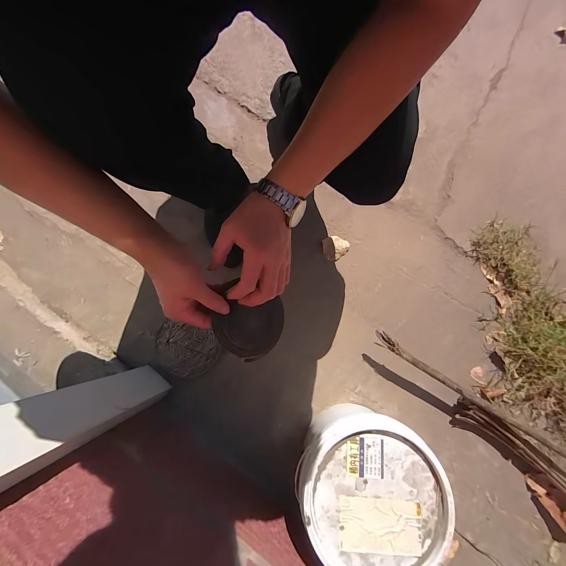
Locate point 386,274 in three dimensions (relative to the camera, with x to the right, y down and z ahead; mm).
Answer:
(270, -22, 681)

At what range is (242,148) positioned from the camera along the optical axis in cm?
74.4

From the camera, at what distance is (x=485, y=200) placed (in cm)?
72.9

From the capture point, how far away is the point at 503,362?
61.7 centimetres

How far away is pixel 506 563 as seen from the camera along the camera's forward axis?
0.546m

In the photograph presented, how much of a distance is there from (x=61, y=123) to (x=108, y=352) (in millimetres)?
512

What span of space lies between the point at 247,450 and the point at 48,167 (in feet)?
1.996

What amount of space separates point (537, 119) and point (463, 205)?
1.177 ft

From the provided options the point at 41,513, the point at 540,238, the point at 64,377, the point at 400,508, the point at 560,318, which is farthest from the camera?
the point at 540,238

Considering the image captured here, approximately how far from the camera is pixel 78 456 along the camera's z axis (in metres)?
0.346

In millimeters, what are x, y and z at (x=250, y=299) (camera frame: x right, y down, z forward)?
(-43, 22, 347)

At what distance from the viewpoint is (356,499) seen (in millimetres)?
416

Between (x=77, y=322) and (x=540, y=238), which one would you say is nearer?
(x=77, y=322)

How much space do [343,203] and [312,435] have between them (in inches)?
22.97

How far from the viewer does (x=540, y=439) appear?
0.546m

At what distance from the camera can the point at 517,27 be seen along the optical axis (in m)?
0.809

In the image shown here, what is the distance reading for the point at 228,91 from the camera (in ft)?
2.577

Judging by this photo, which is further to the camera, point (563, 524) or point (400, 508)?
point (563, 524)

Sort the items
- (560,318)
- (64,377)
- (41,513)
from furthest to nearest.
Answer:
(560,318) → (64,377) → (41,513)

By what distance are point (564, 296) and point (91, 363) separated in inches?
43.99

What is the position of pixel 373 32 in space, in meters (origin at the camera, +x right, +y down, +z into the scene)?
(0.094, -0.261, 0.271)

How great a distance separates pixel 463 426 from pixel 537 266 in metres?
0.461

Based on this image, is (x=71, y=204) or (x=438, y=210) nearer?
(x=71, y=204)
